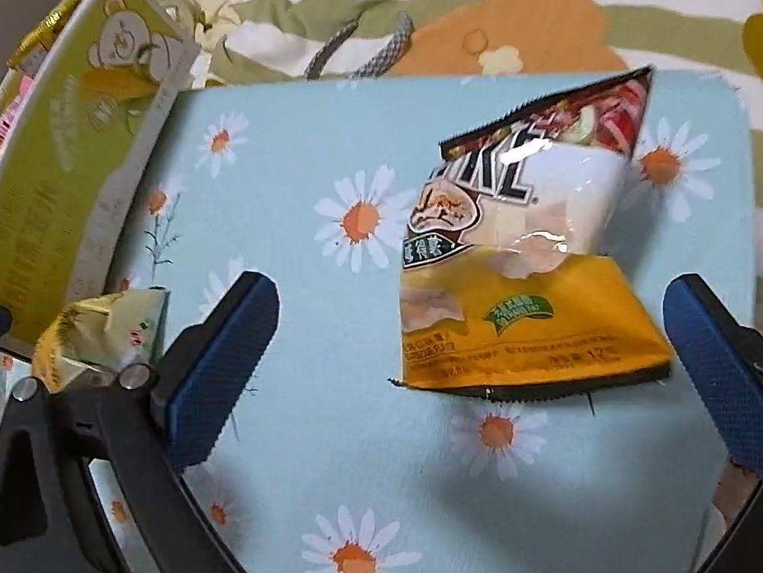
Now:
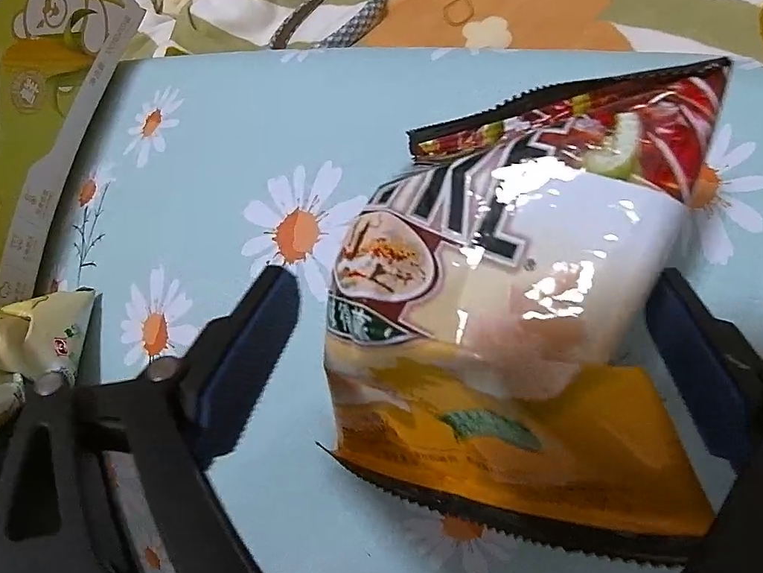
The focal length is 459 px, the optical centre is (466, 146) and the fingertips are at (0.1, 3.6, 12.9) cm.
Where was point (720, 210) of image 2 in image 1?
[680, 184]
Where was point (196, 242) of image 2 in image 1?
[272, 234]
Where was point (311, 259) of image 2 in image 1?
[373, 238]
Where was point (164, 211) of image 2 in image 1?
[240, 211]
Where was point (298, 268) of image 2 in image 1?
[362, 245]
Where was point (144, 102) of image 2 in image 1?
[209, 124]
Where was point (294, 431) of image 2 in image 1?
[368, 372]
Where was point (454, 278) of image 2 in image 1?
[489, 214]
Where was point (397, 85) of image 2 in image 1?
[433, 104]
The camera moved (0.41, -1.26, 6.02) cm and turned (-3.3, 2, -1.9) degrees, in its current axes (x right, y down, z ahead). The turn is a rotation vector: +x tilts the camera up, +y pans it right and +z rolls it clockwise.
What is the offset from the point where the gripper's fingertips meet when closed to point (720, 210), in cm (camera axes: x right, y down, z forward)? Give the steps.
In image 1: (680, 184)
Lens distortion: too large to triangulate
Depth: about 14.0 cm
Right of the camera: about 8.8 cm
Down from the camera: about 2.2 cm
Offset = (right, down, depth) - fingertips = (8.8, 2.2, 14.0) - (0.1, 3.6, 12.9) = (8.7, -1.4, 1.1) cm
Would closing now pinch that exact spot? no
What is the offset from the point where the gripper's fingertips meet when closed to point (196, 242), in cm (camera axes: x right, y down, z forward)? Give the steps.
In image 1: (272, 234)
Lens distortion: too large to triangulate
Depth: about 18.9 cm
Right of the camera: about -13.0 cm
Down from the camera: about 4.6 cm
Offset = (right, down, depth) - fingertips = (-13.0, 4.6, 18.9) - (0.1, 3.6, 12.9) = (-13.1, 1.0, 6.0) cm
Would closing now pinch that exact spot? no
